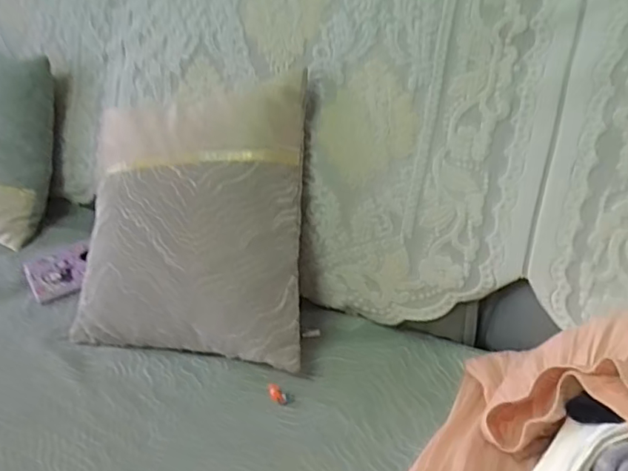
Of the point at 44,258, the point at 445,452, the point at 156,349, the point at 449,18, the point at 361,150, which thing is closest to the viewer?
the point at 445,452

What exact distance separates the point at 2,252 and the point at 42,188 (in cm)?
17.4

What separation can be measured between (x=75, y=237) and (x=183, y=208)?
57.6cm

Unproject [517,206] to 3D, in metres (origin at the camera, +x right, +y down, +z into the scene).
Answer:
(0.257, -0.037, 0.702)

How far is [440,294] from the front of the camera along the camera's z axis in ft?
2.56

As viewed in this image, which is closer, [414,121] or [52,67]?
[414,121]

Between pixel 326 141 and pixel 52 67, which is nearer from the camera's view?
pixel 326 141

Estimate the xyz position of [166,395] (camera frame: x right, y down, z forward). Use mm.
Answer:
(-212, 230, 802)

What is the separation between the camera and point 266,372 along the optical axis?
31.77 inches

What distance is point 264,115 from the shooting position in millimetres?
833

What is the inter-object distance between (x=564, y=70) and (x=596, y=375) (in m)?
0.35

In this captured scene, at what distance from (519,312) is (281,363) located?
0.34 metres

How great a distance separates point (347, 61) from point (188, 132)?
0.867 feet

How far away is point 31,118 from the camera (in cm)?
126.8

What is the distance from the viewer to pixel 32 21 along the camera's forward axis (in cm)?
132.7

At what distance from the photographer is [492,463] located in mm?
638

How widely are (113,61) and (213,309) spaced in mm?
663

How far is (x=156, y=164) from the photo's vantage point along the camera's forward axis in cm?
86.2

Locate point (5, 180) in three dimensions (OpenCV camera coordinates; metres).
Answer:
(-0.695, -0.124, 1.251)

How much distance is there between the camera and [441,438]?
67.2cm

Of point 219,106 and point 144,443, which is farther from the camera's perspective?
point 219,106

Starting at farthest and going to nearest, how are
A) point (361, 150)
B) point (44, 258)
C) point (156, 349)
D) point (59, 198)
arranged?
point (59, 198)
point (44, 258)
point (156, 349)
point (361, 150)

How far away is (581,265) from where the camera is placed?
66.3cm
